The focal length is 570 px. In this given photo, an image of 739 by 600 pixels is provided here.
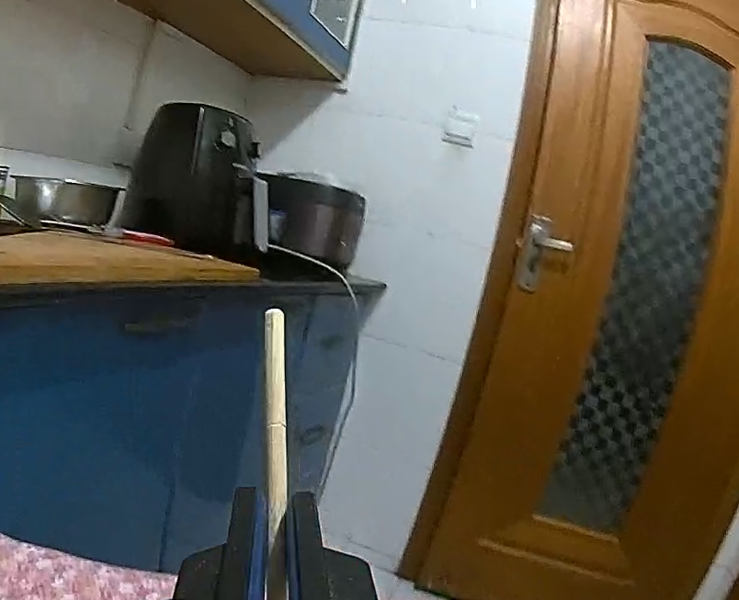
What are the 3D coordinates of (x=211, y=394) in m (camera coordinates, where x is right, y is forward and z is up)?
(-0.246, 0.852, -0.147)

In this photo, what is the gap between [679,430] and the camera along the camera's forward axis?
4.177ft

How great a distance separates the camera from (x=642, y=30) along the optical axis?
4.116 ft

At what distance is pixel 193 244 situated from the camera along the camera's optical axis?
3.353ft

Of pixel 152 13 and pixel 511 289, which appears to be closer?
pixel 152 13

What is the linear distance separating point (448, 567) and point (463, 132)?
3.822 feet

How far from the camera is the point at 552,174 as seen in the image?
133.2 cm

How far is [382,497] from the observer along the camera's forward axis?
1.519 metres

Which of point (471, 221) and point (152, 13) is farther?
point (471, 221)

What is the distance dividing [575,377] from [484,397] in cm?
23.8

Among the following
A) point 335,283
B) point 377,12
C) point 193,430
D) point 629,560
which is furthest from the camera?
point 377,12

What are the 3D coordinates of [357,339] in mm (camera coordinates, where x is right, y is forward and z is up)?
(-31, 1444, -100)

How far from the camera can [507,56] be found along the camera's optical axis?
1400 millimetres

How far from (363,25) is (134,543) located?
4.710 feet

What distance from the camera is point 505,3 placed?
1392 mm

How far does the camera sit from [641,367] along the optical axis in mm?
1305

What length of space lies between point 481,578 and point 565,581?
24.0cm
